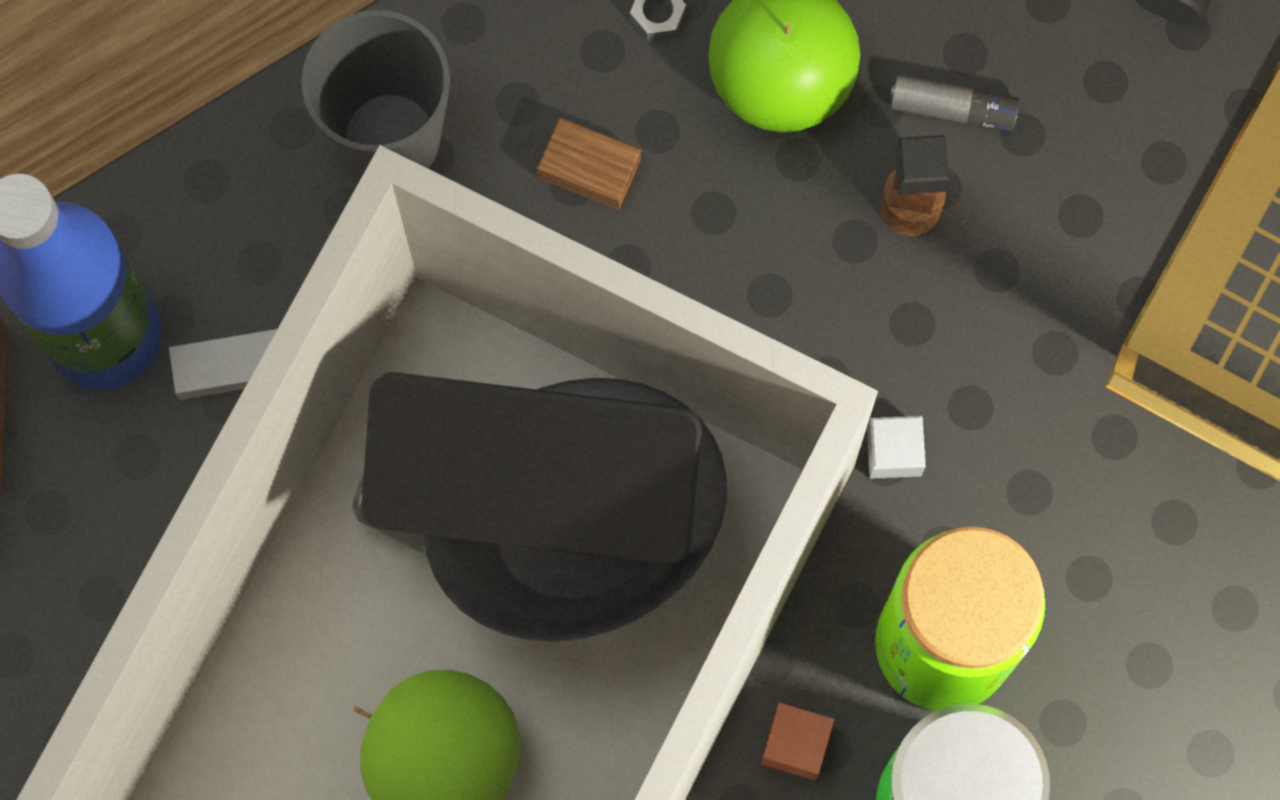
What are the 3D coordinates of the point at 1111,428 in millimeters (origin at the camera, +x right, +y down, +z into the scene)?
(242, 15, 1631)

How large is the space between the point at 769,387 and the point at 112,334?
1.068ft

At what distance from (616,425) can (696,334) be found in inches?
2.37

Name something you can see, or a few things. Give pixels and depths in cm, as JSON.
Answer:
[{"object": "phone", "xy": [531, 468], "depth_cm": 150.0}, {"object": "jar", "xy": [959, 618], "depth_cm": 145.7}]

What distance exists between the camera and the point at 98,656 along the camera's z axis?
1433 millimetres

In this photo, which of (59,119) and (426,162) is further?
(59,119)

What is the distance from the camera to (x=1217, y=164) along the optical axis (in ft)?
5.455

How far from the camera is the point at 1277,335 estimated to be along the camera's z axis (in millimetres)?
1629

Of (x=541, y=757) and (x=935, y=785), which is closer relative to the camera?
(x=935, y=785)

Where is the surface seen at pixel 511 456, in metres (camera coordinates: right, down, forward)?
(-0.061, 0.027, 1.500)

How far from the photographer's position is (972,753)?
4.865 ft

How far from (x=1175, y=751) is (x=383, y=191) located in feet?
1.602

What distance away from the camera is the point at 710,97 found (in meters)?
1.671

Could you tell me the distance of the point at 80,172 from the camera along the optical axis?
2355mm

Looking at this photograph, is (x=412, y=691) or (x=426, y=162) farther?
(x=426, y=162)

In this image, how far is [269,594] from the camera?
63.33 inches

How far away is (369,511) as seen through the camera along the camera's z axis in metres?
1.516

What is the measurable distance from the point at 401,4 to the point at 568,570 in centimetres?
34.2
